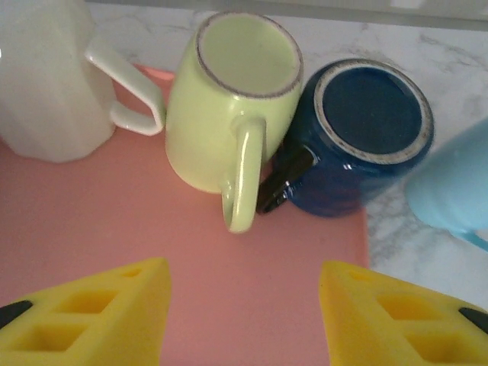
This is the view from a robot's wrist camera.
Is the navy mug at (366, 137)'s pixel column index in the image lower than the yellow-green mug at (229, 99)'s? Return JSON. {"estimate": "no"}
Is the navy mug at (366, 137) neither left of the centre nor in the exact middle of the photo? Return JSON. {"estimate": "yes"}
To stop the yellow-green mug at (229, 99) from being pushed sideways into the white mug at (46, 84), which side of the yellow-green mug at (229, 99) should a stopper go on, right or left, as the camera sees it? Return JSON. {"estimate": "left"}
